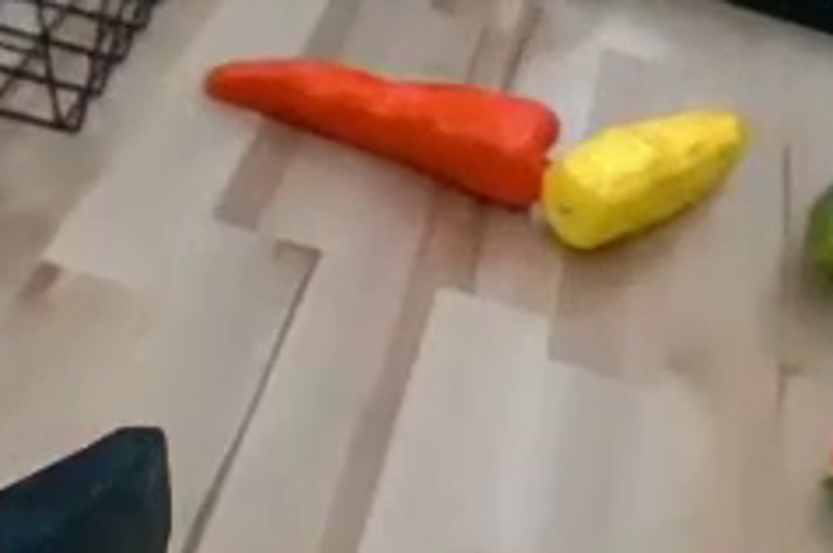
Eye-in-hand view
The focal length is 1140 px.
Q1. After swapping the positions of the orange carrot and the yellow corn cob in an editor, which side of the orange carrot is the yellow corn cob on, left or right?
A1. left

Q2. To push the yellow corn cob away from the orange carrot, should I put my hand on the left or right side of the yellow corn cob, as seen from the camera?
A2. left

